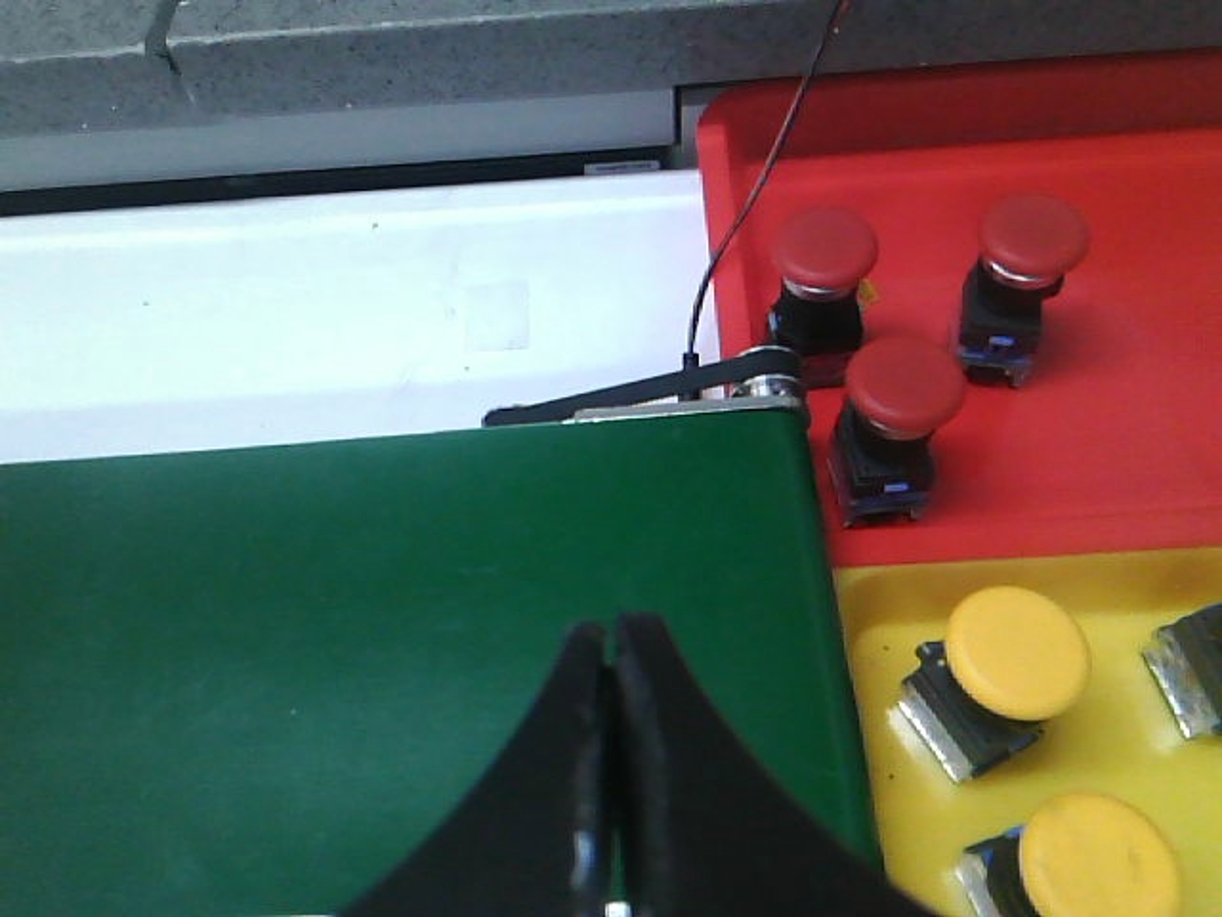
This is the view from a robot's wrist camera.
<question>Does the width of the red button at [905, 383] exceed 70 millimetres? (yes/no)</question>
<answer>No</answer>
